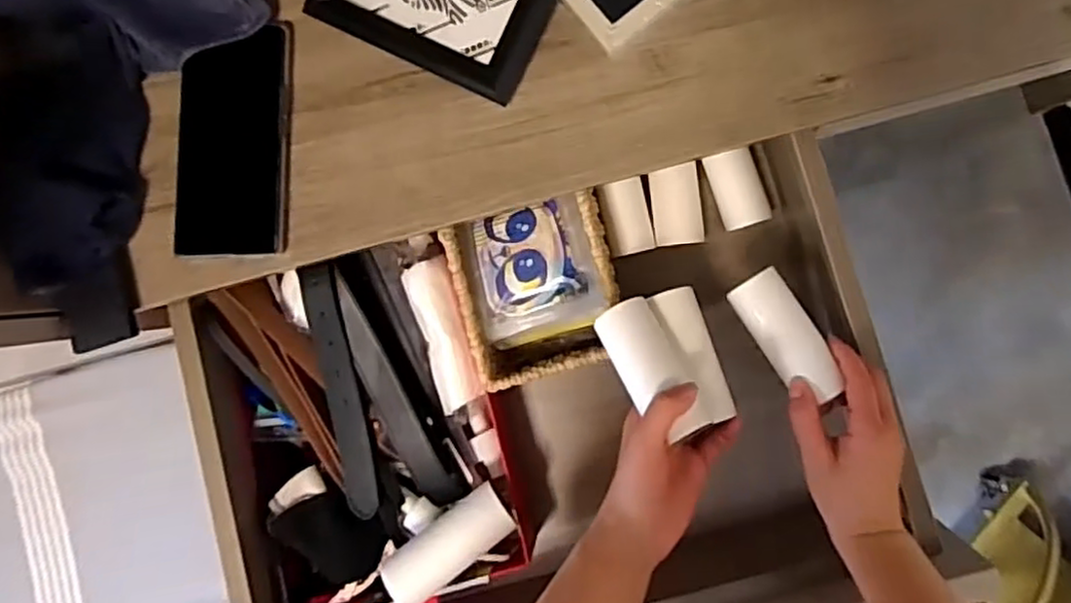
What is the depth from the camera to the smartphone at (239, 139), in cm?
48.5
